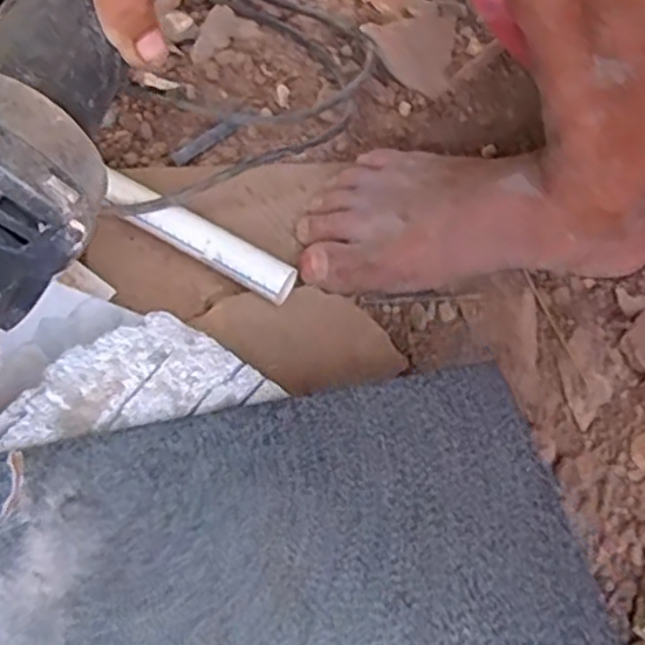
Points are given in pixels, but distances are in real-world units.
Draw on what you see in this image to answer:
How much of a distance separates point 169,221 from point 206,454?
0.172 m

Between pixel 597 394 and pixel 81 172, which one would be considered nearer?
pixel 81 172

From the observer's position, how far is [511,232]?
42.4 centimetres

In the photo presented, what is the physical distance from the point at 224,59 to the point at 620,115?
0.272m

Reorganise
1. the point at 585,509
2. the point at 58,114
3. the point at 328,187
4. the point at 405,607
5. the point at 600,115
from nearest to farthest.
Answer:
1. the point at 58,114
2. the point at 405,607
3. the point at 600,115
4. the point at 585,509
5. the point at 328,187

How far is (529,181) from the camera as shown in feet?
1.370

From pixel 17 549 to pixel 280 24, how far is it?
400 mm

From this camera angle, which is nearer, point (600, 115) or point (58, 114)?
point (58, 114)

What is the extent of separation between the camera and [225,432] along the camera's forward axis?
12.14 inches

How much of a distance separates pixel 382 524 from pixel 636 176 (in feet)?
0.741

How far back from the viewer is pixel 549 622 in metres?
0.293

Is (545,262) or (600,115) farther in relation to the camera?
(545,262)

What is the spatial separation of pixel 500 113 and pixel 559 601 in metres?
0.340

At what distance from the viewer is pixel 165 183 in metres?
0.470

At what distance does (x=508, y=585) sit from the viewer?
0.297m

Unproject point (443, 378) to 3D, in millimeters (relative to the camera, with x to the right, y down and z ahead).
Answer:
(50, 22, 334)

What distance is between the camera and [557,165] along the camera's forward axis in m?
0.397

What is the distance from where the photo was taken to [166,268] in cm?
44.8

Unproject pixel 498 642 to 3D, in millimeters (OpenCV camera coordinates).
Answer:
(60, 109, 287)

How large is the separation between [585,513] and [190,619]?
0.227 metres

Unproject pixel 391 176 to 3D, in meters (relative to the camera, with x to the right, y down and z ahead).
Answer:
(0.042, -0.089, 0.467)

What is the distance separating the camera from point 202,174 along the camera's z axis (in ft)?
1.572

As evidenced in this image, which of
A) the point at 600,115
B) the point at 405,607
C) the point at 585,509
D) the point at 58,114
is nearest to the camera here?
the point at 58,114
